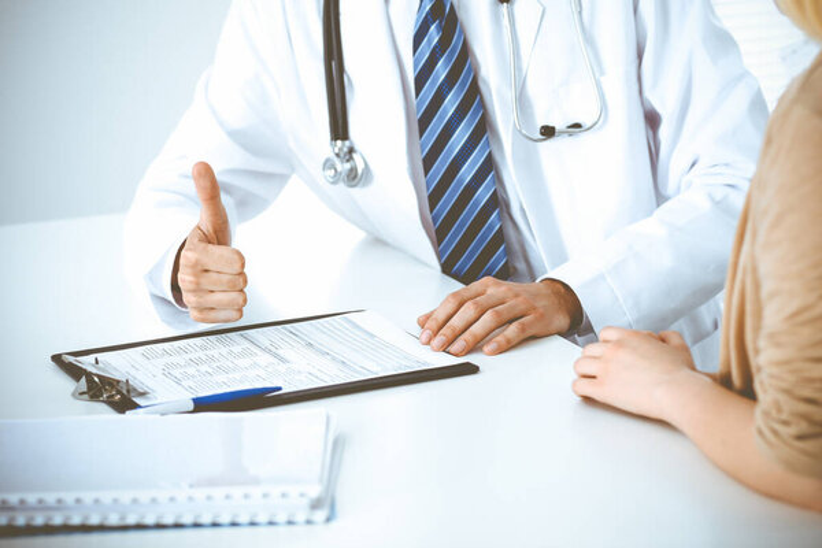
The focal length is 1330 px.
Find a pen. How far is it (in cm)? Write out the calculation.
Pixel: (202, 402)
Edges: (126, 414), (281, 388)
Apparent size = sqrt((281 - 126)**2 + (414 - 388)**2) = 157 px
Actual size ~ 12.0 cm
Distance = focal length * actual size / apparent size = 1330 * 12.0 / 157 = 101.7 cm
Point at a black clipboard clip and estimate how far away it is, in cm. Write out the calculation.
Pixel: (100, 384)
Edges: (62, 356), (144, 395)
Apparent size = sqrt((144 - 62)**2 + (395 - 356)**2) = 91 px
Actual size ~ 7.3 cm
Distance = focal length * actual size / apparent size = 1330 * 7.3 / 91 = 106.7 cm
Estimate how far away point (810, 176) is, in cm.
78.0
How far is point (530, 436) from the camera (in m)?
0.972
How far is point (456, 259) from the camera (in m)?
1.395
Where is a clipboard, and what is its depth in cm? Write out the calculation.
Pixel: (260, 400)
Edges: (51, 359), (474, 371)
Apparent size = sqrt((474 - 51)**2 + (371 - 359)**2) = 423 px
Actual size ~ 33.9 cm
Distance = focal length * actual size / apparent size = 1330 * 33.9 / 423 = 106.6 cm
